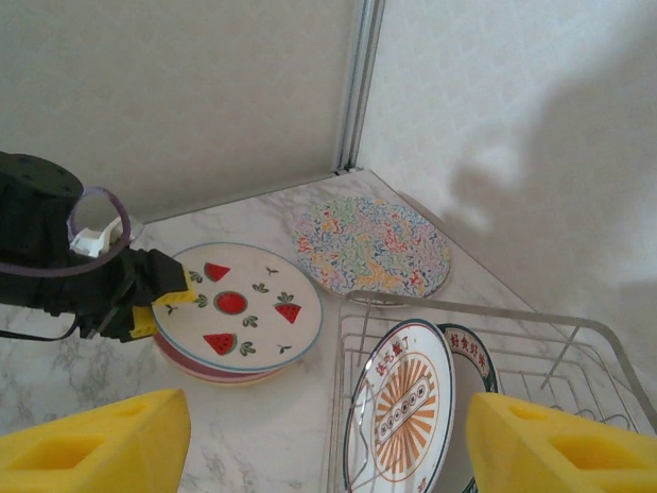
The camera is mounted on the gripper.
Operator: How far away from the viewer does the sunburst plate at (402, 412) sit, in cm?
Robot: About 37.4 centimeters
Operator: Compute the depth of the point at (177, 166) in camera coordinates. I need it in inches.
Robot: About 28.5 inches
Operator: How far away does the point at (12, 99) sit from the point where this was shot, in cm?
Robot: About 53.6 centimeters
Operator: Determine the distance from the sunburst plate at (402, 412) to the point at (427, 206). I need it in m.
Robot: About 0.463 meters
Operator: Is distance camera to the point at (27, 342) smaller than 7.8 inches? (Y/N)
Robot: N
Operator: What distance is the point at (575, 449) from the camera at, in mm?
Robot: About 70 millimeters
